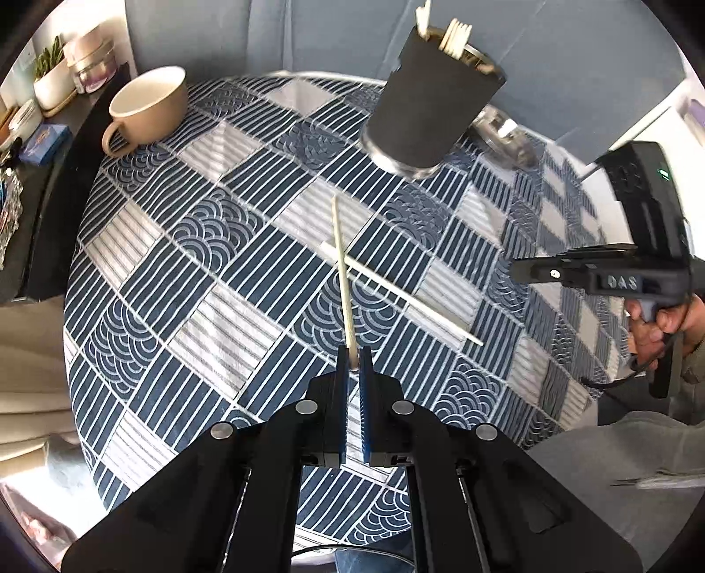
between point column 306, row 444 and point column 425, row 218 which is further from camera point column 425, row 218
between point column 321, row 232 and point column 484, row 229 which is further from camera point column 484, row 229
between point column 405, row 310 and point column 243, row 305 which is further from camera point column 405, row 310
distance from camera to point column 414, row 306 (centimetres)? about 25.0 centimeters
